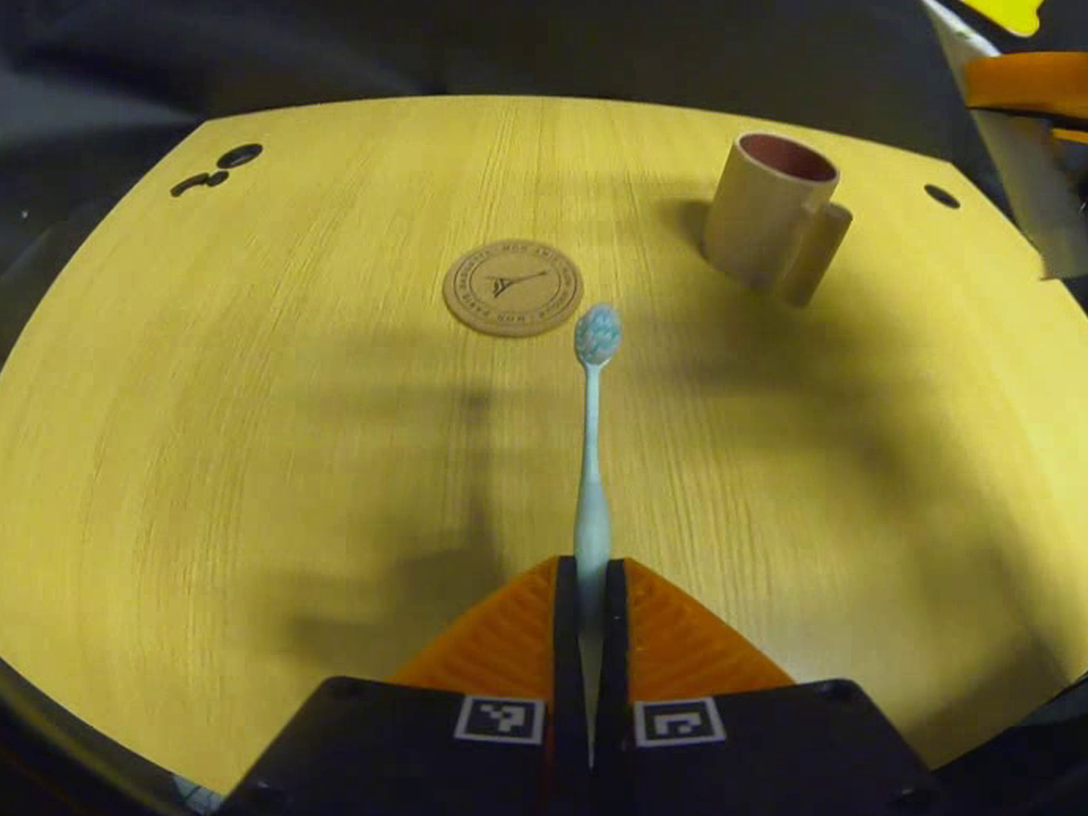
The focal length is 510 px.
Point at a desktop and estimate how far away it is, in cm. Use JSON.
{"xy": [221, 428], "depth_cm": 20.5}
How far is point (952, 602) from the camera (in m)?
0.187
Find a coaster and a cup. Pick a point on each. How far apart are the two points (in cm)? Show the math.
Coaster: pixel (515, 288), depth ≈ 29.9 cm
Cup: pixel (771, 217), depth ≈ 28.9 cm
Gap across the image ≈ 16.4 cm
Depth gap = 29.9 - 28.9 = 1.0 cm
Distance = sqrt(gap across the image^2 + depth gap^2) = sqrt(16.4^2 + 1.0^2) = 16.4 cm
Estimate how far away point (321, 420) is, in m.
0.221
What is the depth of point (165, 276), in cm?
26.3
